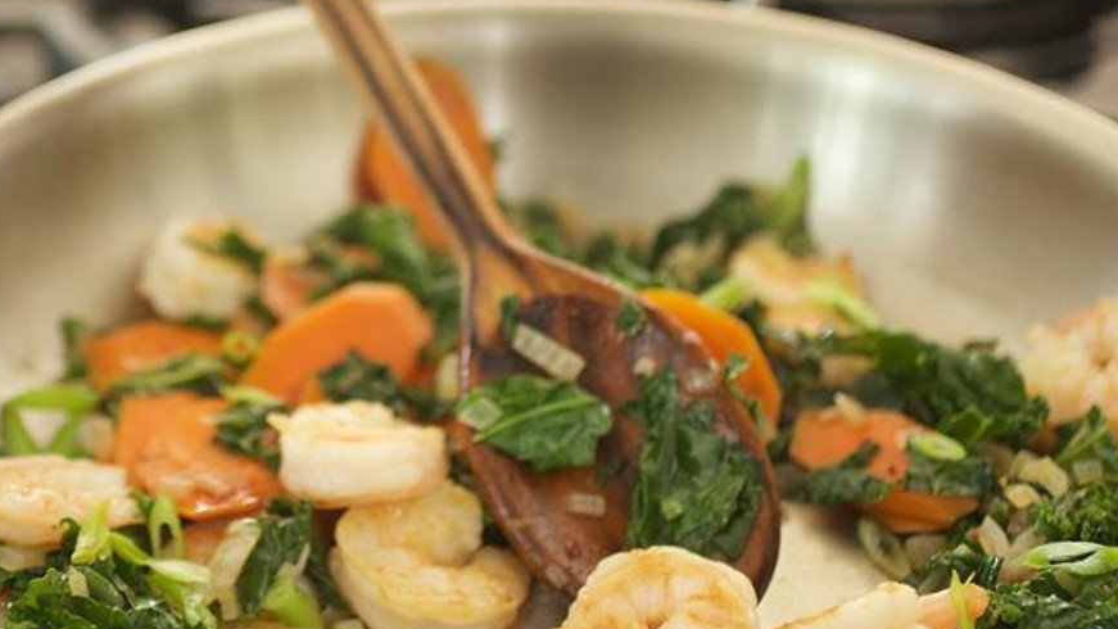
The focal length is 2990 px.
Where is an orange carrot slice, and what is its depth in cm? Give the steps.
Location: (887, 462)
Edges: (804, 410), (951, 520)
Size in the image = √((951 - 804)² + (520 - 410)²) = 184 px
Real size ≈ 3.9 cm
Depth = focal length · real size / size in the image = 2990 · 3.9 / 184 = 63.4 cm
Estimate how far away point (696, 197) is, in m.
0.713
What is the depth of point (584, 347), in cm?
63.4
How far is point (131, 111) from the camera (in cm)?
68.6
